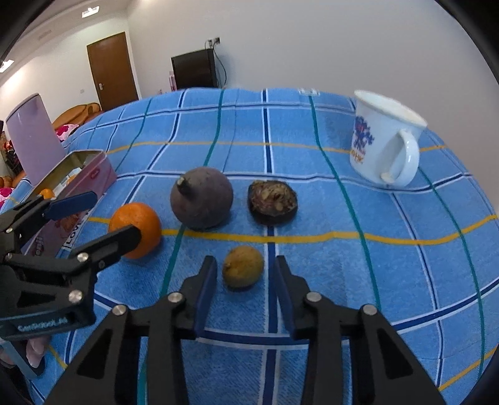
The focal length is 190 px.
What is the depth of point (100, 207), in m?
0.186
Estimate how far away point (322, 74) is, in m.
0.878
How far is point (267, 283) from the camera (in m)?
0.125
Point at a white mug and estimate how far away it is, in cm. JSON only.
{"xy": [389, 130], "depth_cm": 13.9}
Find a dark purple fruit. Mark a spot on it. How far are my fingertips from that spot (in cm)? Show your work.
Where the fingertips would meet: at (245, 266), depth ≈ 12.9 cm
Dark purple fruit: at (201, 197), depth ≈ 13.1 cm
Forward = object depth - fingertip depth = 13.1 - 12.9 = 0.2 cm
Right of the fingertips ≈ -3.0 cm
Down from the fingertips ≈ -4.7 cm
Total distance = √(forward² + right² + down²) = √(0.2² + (-3.0)² + (-4.7)²) = 5.6 cm
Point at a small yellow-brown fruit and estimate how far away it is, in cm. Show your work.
Position in the image: (243, 263)
Edges: (242, 245), (242, 288)
Size in the image = 288 - 245 = 43 px
True size ≈ 2.8 cm
Distance from the camera = focal length × true size / size in the image = 190 × 2.8 / 43 = 12.4 cm
